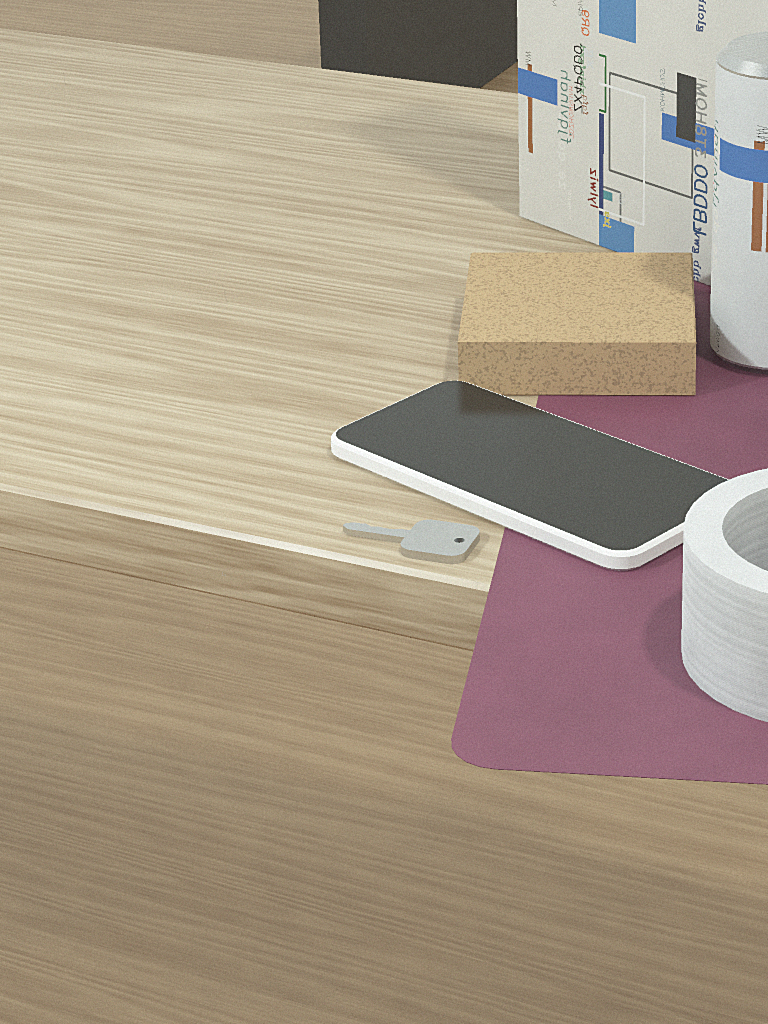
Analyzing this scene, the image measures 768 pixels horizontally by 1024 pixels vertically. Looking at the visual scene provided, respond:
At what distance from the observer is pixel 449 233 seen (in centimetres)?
131.3

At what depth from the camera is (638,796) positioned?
6.609 feet

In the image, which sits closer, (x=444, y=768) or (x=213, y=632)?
(x=444, y=768)

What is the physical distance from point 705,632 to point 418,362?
0.295m

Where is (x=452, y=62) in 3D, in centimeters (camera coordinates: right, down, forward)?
(8.3, -54.4, 335.6)

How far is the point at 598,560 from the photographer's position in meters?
1.010

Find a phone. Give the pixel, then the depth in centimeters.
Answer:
(530, 472), 106.5 centimeters

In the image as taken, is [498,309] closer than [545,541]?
No

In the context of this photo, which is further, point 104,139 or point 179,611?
point 179,611

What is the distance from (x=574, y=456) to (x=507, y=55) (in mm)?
2488

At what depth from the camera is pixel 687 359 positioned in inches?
44.59

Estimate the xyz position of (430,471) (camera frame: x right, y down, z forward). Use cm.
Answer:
(1.8, -1.6, 106.8)

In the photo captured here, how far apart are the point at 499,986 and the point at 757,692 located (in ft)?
3.096

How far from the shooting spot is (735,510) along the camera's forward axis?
37.39 inches

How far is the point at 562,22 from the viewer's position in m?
1.260

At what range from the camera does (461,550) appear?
1020 millimetres

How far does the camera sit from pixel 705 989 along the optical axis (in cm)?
180.8

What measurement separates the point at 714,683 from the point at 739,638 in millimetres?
24
